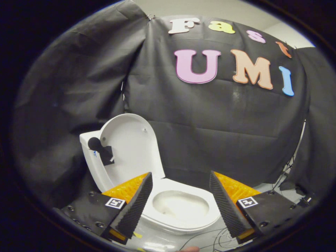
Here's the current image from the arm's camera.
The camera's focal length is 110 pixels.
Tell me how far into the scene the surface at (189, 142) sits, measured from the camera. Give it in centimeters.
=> About 75 cm.
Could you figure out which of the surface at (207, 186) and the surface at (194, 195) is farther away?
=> Looks like the surface at (207, 186).
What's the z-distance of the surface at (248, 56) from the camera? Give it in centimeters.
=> Approximately 50 cm.
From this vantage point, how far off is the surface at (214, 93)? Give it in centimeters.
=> The depth is 66 cm.
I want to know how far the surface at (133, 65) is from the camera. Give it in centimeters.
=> Approximately 75 cm.
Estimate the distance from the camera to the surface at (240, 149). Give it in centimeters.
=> It's 65 cm away.
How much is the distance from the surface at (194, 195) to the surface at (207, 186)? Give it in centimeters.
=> About 44 cm.
